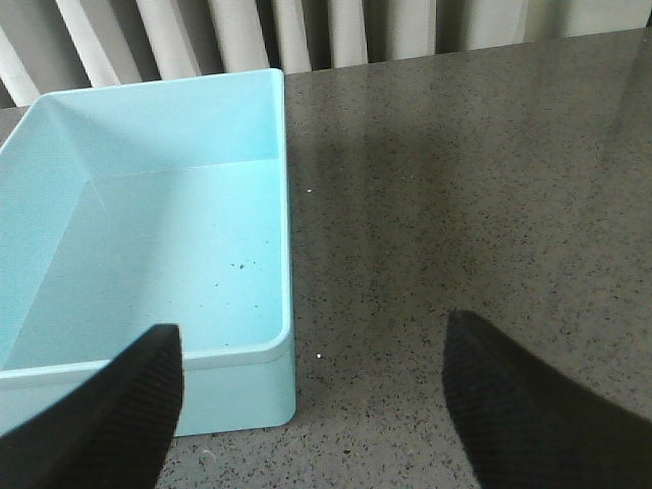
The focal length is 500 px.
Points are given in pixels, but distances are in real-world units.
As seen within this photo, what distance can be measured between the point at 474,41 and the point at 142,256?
525 mm

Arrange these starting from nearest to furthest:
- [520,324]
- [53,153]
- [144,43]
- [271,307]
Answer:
[520,324] < [271,307] < [53,153] < [144,43]

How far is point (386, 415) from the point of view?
12.96 inches

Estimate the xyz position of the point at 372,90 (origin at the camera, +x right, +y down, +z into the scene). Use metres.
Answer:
(0.058, -0.169, 0.641)

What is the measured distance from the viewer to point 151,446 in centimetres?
9.3

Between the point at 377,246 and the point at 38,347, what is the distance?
28.3 centimetres

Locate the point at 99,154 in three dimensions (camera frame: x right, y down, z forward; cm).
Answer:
(-23.8, -7.1, 52.6)

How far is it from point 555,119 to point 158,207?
1.432 ft

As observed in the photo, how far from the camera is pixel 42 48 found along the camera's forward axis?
65.1 centimetres

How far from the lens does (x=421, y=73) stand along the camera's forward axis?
2.163 ft

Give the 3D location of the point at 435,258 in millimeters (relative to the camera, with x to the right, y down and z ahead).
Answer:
(92, 31, 425)

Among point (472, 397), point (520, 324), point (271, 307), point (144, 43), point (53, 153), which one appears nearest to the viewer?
point (472, 397)

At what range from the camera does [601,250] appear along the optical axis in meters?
0.41

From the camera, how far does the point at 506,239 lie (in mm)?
433

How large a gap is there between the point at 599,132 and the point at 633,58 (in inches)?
7.27

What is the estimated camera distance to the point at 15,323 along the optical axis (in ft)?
1.31

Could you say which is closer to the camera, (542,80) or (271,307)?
(271,307)

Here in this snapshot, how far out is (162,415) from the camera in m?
0.10

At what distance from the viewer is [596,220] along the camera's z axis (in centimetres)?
44.0

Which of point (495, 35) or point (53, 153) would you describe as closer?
point (53, 153)

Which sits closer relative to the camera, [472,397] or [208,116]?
[472,397]

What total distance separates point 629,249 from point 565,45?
0.38m

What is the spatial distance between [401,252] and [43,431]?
0.38m
